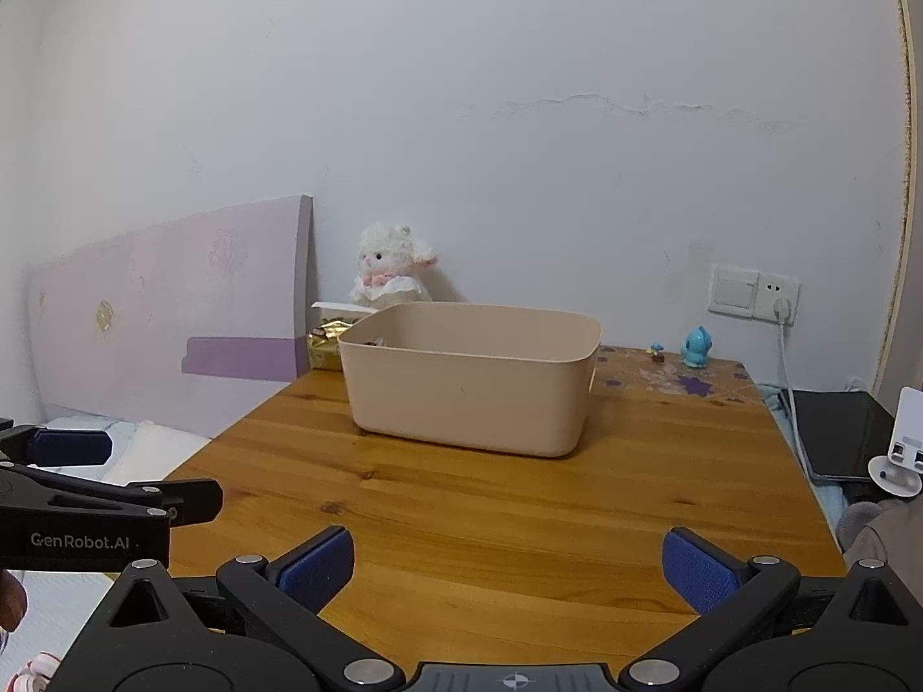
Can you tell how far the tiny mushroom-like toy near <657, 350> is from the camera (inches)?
Approx. 32.5 inches.
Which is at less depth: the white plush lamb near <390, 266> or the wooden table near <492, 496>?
The wooden table.
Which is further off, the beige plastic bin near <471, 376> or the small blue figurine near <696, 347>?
The small blue figurine.
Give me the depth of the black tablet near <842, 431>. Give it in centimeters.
Approx. 67.6 centimeters.
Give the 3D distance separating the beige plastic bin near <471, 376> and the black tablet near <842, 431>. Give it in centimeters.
Approx. 62.4 centimeters.
